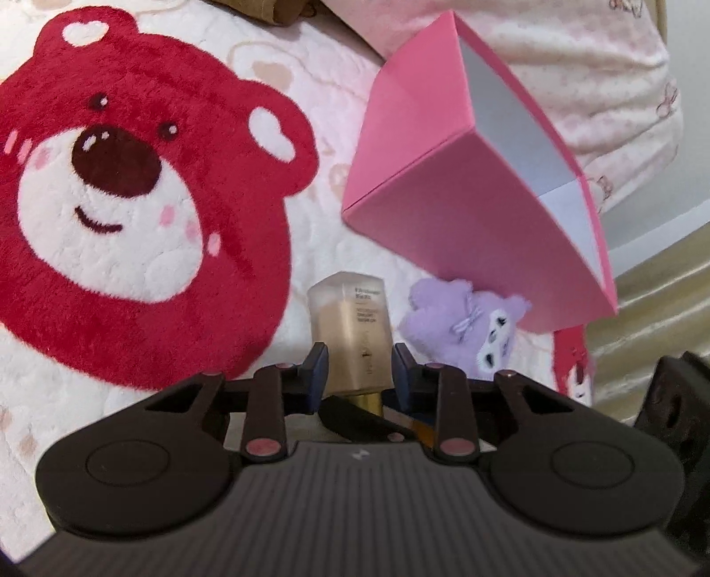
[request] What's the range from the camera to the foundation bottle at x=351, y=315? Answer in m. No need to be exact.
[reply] 0.16 m.
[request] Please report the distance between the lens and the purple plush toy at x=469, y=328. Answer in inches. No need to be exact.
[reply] 9 in.
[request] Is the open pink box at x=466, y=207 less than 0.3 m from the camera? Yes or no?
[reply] Yes.
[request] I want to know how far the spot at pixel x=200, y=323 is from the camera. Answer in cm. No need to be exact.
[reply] 14 cm.
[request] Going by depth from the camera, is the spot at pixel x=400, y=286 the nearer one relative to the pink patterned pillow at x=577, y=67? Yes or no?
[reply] Yes.
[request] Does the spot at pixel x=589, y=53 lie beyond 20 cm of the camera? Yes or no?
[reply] Yes.
